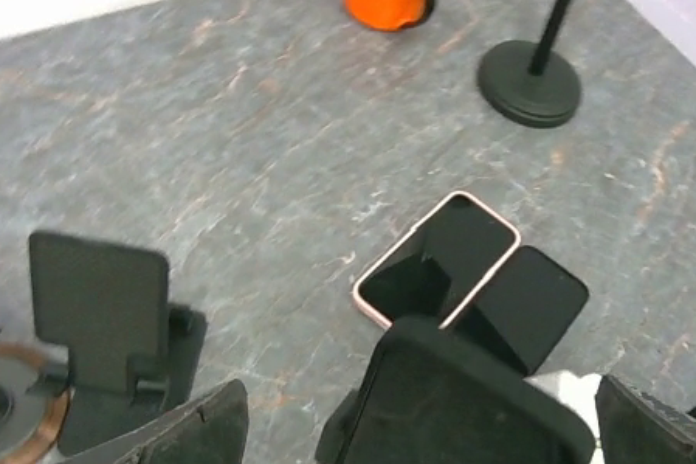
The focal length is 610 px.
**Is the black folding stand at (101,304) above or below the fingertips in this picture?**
Above.

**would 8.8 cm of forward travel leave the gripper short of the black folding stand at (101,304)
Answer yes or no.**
Yes.

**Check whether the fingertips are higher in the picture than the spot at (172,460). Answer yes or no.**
Yes.

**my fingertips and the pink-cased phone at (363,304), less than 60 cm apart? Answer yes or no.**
Yes.

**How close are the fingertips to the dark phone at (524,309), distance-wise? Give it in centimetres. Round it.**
36 cm.

